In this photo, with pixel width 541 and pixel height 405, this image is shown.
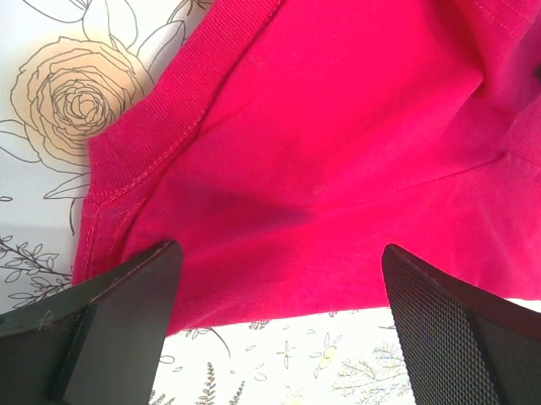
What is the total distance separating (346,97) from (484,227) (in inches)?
6.62

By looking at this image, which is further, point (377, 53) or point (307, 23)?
point (377, 53)

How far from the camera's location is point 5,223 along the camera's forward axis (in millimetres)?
121

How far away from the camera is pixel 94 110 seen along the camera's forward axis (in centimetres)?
12.3

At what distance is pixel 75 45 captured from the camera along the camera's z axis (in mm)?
115

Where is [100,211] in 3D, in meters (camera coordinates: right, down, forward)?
(-0.055, 0.003, 0.130)

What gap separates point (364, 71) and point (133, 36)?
0.315 feet

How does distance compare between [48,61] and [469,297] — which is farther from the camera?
[48,61]

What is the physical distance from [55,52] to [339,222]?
13.6 centimetres

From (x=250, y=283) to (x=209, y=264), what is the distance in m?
0.02

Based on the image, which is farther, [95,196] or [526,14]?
[526,14]

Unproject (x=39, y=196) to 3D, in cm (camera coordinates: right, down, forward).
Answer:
(-7.1, -0.2, 12.4)

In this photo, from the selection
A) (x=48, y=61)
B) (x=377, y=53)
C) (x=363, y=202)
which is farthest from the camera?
(x=363, y=202)

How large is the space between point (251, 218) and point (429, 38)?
0.12m

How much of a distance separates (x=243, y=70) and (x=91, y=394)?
106mm

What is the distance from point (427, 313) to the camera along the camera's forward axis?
0.10m

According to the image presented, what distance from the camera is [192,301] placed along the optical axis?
0.16 m

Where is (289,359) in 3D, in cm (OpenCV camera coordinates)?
(1.1, 8.6, 21.7)

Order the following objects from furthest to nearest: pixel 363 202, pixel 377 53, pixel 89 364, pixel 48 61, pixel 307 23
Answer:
pixel 363 202
pixel 377 53
pixel 307 23
pixel 48 61
pixel 89 364

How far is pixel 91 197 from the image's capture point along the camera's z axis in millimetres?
127

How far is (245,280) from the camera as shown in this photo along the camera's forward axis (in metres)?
0.17

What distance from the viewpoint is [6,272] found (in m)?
0.13

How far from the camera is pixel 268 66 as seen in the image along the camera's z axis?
143 millimetres
